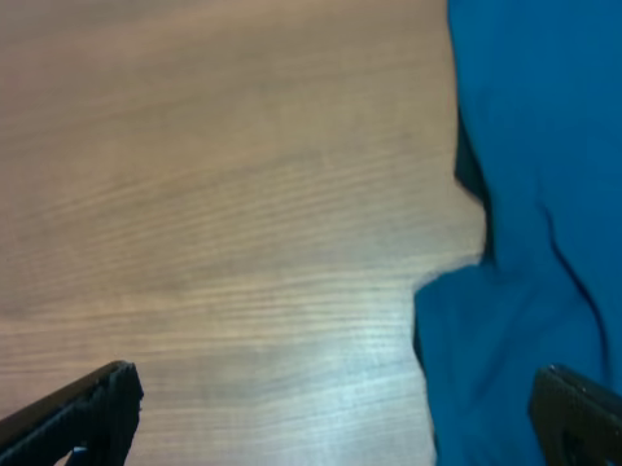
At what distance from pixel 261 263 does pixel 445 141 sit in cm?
18.7

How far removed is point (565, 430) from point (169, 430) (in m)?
0.283

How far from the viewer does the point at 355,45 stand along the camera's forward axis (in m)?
0.428

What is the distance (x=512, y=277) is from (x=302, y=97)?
0.254 m

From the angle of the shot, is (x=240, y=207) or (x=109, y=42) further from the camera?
(x=109, y=42)

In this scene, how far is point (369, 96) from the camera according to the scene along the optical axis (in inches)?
15.54

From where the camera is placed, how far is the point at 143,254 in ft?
1.204

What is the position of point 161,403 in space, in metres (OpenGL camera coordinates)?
(-0.107, -0.123, -0.308)

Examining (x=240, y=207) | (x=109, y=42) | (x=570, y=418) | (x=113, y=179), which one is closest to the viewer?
(x=570, y=418)

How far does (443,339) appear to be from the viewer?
0.278 meters

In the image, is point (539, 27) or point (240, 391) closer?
point (240, 391)

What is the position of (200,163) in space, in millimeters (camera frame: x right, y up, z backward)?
(-103, 65, -399)

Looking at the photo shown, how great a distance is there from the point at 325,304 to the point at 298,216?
8.0 centimetres

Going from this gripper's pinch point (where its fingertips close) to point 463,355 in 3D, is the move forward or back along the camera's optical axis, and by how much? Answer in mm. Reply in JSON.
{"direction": "forward", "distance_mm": 175}

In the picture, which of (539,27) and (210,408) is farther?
(539,27)

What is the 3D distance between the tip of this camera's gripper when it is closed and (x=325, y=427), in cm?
20.6

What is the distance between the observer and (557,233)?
0.291 m

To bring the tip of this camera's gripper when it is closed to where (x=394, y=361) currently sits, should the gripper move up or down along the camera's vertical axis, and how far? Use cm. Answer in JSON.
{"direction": "down", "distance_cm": 5.5}

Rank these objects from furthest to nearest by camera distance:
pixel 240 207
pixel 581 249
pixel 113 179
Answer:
1. pixel 113 179
2. pixel 240 207
3. pixel 581 249

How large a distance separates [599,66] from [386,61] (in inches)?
7.34

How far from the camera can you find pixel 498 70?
36.5 centimetres

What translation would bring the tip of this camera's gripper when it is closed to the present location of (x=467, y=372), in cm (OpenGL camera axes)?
(9.5, -5.5, -17.0)

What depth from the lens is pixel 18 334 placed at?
1.171ft

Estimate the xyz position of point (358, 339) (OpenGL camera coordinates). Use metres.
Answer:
(0.034, -0.076, -0.299)

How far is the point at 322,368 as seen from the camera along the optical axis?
0.969 feet

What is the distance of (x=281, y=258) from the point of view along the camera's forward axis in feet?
1.113

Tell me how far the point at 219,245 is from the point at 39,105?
0.989 feet
